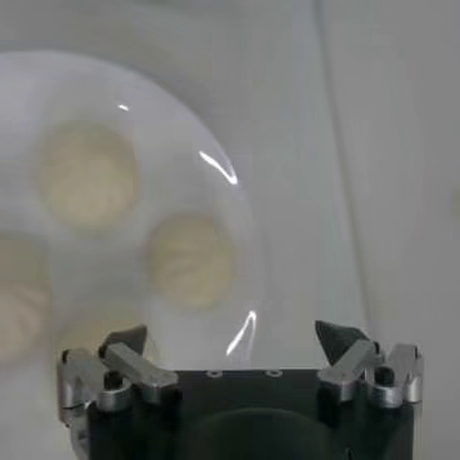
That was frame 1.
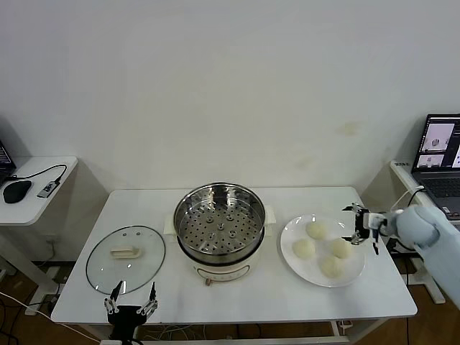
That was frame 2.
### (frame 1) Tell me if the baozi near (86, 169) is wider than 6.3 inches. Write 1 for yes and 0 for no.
0

